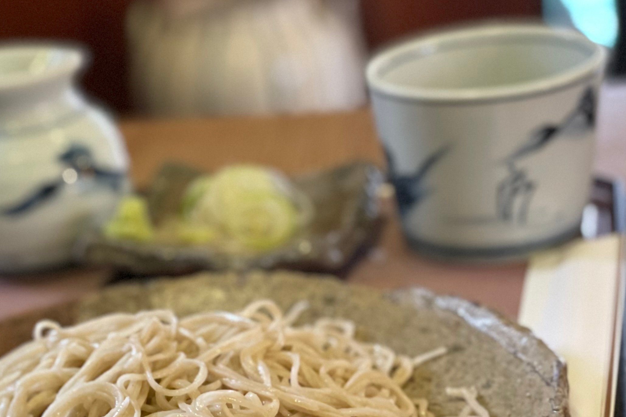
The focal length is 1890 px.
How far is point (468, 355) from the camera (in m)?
0.564
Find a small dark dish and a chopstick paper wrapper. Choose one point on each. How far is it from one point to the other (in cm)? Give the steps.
Small dark dish: at (301, 252), depth ~ 67.9 cm
Chopstick paper wrapper: at (592, 372), depth ~ 55.4 cm
Difference in the image plane ~ 8.2 cm
Depth difference = 67.9 - 55.4 = 12.5 cm
Distance = sqrt(difference in the image plane**2 + depth difference**2) = sqrt(8.2**2 + 12.5**2) = 14.9 cm
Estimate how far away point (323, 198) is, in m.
0.746
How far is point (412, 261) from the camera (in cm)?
69.4
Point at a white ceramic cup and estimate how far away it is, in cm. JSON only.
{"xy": [488, 136], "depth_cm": 64.5}
